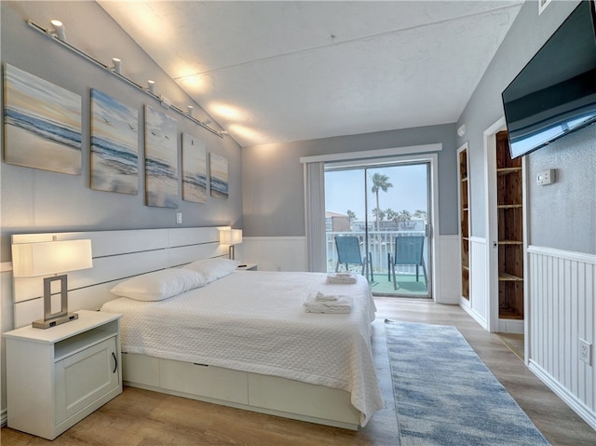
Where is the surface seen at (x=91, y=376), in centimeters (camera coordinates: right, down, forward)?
(-134, 100, 169)

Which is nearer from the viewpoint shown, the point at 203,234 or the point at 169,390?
the point at 169,390

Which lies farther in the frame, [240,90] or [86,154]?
[240,90]

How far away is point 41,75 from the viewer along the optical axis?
5.98 feet

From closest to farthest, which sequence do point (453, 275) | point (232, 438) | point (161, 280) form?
1. point (232, 438)
2. point (161, 280)
3. point (453, 275)

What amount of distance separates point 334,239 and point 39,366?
3875 millimetres

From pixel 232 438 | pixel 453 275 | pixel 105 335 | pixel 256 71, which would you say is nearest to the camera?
pixel 232 438

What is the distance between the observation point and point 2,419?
5.13ft

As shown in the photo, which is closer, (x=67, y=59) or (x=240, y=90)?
(x=67, y=59)

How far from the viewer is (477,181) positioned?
123 inches

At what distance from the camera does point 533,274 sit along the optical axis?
2102 mm

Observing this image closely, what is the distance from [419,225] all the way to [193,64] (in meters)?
3.84

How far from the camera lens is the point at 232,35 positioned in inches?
98.0

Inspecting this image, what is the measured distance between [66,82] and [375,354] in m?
3.37

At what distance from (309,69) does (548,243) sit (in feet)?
8.90

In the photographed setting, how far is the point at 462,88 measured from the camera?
3.12 m

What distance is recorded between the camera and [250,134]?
421cm

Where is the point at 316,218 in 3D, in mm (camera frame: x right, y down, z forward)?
(300, -77, 4277)

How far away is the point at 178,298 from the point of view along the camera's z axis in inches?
84.0

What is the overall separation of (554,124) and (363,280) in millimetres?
1883

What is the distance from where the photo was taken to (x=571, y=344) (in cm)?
169

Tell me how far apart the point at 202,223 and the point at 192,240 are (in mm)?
363

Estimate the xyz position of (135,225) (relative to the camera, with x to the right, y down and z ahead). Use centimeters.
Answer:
(-159, 3, 254)
